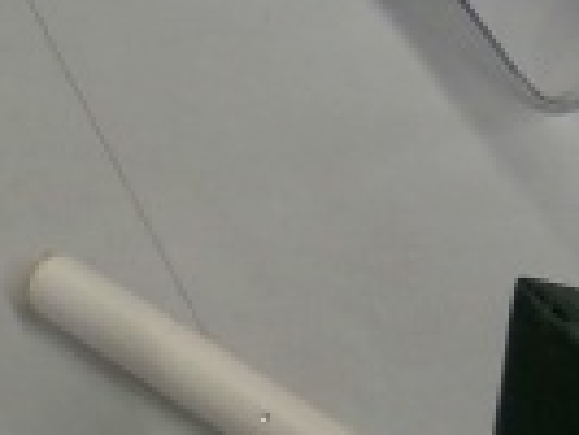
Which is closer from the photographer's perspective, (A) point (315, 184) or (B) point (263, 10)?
(A) point (315, 184)

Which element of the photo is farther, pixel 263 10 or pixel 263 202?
pixel 263 10

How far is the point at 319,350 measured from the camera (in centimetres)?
19.0

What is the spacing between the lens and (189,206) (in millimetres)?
202

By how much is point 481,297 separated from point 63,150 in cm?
9.4

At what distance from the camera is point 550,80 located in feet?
0.81

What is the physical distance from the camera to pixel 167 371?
0.553 ft

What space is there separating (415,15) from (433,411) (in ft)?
0.36

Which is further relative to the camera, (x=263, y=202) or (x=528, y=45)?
(x=528, y=45)

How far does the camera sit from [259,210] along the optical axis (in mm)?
206

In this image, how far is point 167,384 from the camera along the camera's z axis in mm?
169

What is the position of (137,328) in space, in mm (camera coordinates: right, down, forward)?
(-28, 20, 170)

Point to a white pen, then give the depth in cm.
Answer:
(272, 428), 16.5 cm

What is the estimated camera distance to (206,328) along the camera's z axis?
186mm

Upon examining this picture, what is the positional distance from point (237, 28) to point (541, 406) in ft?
0.52

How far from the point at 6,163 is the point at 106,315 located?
0.158 feet

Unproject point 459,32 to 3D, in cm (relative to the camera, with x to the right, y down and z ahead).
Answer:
(4.1, -4.6, 25.2)

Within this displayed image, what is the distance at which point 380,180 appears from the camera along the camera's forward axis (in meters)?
0.22
